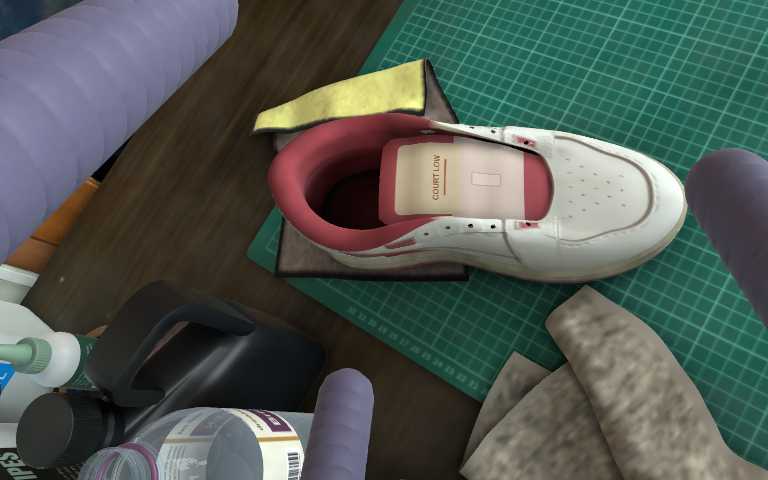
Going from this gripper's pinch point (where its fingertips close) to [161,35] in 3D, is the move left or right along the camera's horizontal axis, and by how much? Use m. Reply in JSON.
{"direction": "left", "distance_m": 0.040}

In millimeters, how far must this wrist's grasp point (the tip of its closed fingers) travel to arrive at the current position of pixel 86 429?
224

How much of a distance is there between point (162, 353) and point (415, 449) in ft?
0.617

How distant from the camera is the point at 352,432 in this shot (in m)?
0.154

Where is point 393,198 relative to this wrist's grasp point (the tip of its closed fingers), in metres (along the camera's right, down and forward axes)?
(-0.003, -0.019, 0.230)

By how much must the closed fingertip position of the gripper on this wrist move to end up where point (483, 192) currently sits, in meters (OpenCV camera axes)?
(0.055, -0.023, 0.224)

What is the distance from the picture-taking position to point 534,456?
0.368 metres

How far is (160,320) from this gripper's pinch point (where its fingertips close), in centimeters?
19.5

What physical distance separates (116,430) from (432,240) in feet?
0.680

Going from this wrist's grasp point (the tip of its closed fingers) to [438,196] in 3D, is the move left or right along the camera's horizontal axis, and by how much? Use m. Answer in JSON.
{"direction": "right", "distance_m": 0.026}

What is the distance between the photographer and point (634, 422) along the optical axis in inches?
13.41

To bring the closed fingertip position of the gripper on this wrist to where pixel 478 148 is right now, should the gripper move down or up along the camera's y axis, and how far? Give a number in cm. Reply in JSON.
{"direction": "up", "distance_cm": 5.3}

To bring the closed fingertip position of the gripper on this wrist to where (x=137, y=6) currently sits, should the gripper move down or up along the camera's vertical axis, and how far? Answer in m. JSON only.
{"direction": "up", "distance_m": 0.025}

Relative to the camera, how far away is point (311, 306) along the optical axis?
18.22 inches

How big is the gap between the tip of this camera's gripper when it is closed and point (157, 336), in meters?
0.200

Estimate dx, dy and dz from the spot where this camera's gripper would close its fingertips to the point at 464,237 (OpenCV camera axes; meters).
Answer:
(0.041, 0.006, 0.218)

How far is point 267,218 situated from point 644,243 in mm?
302

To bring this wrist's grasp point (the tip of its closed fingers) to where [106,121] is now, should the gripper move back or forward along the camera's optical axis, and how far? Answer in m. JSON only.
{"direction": "back", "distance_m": 0.075}

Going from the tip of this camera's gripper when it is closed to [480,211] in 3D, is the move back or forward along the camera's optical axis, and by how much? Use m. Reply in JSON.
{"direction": "forward", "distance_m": 0.222}

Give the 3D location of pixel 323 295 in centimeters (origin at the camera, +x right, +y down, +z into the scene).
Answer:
(-4.9, 4.5, 45.9)
